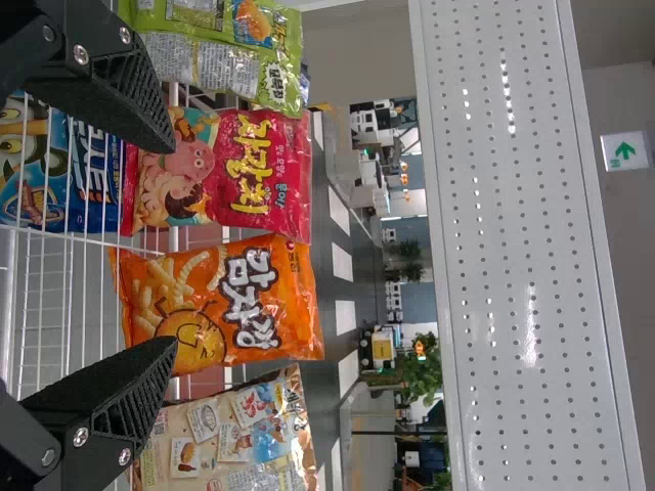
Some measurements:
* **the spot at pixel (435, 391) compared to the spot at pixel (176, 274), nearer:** The spot at pixel (176, 274)
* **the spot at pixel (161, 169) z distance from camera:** 44.9 cm
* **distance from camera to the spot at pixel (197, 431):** 44.3 cm
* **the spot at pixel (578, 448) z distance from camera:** 42.0 cm
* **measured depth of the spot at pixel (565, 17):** 48.2 cm
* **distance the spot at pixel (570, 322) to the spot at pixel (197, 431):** 42.8 cm
